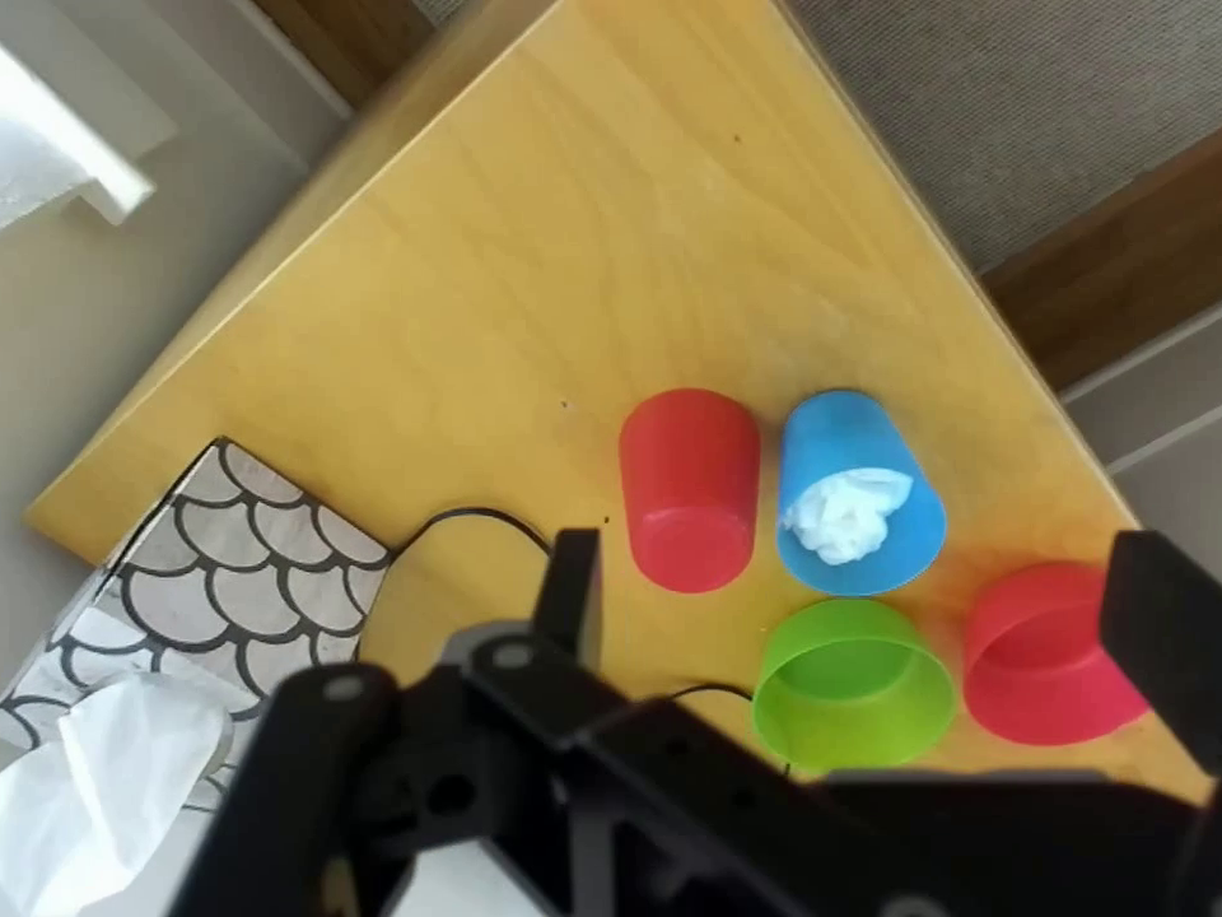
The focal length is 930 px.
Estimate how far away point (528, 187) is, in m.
0.415
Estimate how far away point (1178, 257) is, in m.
1.244
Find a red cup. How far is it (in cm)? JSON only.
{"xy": [691, 465], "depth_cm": 43.0}
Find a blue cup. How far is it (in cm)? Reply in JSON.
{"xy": [838, 427], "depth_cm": 43.3}
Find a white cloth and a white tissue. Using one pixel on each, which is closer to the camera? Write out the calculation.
White cloth: pixel (848, 516), depth ≈ 44.7 cm
White tissue: pixel (125, 771), depth ≈ 37.6 cm
Compare the depths: 37.6 < 44.7
Closer to the camera: white tissue
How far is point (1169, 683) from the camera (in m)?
0.139
